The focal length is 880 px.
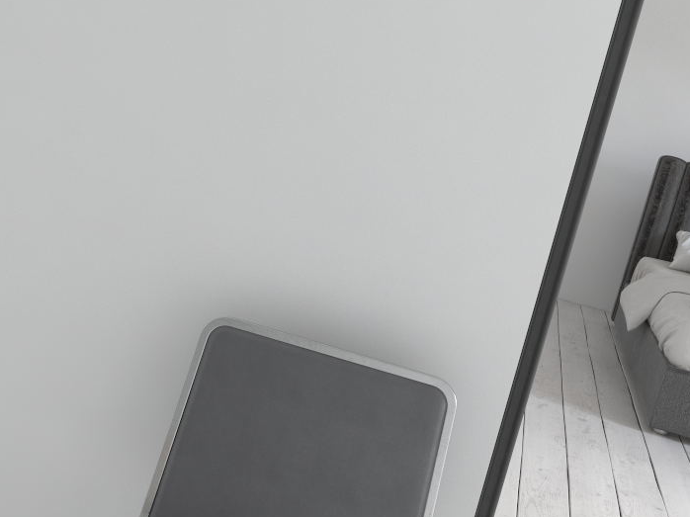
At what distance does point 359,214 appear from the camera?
4.71 feet

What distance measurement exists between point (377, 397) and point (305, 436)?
5.0 inches

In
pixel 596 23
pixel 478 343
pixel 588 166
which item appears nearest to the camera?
pixel 596 23

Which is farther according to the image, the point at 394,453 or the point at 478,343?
the point at 478,343

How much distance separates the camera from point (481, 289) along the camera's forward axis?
4.62 ft

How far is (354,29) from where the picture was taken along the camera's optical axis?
139 cm

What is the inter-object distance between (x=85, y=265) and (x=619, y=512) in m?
2.14

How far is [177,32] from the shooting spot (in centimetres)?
146

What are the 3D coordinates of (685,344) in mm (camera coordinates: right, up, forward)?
(1461, -369, 3752)

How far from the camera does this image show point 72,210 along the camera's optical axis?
1.55 metres

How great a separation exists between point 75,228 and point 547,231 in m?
0.81

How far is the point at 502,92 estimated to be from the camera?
1.35 metres

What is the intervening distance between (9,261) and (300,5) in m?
0.70

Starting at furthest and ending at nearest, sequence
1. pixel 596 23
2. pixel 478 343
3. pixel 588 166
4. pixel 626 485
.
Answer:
pixel 626 485 → pixel 588 166 → pixel 478 343 → pixel 596 23

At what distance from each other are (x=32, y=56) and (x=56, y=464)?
74cm

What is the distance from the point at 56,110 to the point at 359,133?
1.76 ft

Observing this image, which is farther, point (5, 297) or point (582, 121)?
point (5, 297)

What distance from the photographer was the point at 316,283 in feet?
4.82

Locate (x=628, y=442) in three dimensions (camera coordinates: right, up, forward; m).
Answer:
(1.19, -0.77, 3.66)

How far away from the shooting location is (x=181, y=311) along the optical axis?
1.53 m

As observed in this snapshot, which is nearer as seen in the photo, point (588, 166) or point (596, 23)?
point (596, 23)

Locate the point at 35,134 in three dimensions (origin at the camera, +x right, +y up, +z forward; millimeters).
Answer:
(-543, 216, 1541)

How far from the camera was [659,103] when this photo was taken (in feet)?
19.6
